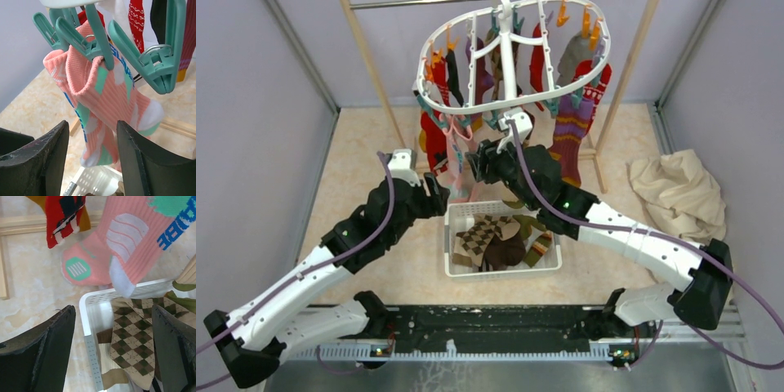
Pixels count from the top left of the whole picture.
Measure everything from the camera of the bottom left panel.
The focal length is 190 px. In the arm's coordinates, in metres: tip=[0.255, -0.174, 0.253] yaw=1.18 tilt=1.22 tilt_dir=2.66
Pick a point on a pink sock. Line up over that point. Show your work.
Pink sock: at (144, 227)
Spot straight below the gripper: (87, 331)
Gap right in the image ≈ 0.025 m
Gap up in the image ≈ 0.072 m
Image right, in the arm's axes = (cos(yaw), sin(yaw)) = (cos(1.18), sin(1.18)) = (0.381, 0.925)
Image up, in the arm's axes = (-sin(yaw), cos(yaw)) = (-0.925, 0.381)
Move = gap right × image right + gap up × image up = 0.025 × (0.381, 0.925) + 0.072 × (-0.925, 0.381) = (-0.057, 0.051) m
New position = tip + move = (0.255, -0.174) + (-0.057, 0.051) = (0.198, -0.123) m
Length of the move = √((-0.057)² + 0.051²) = 0.076 m
Lined up before moving (within 0.02 m)? 0.076 ≥ 0.02, so no
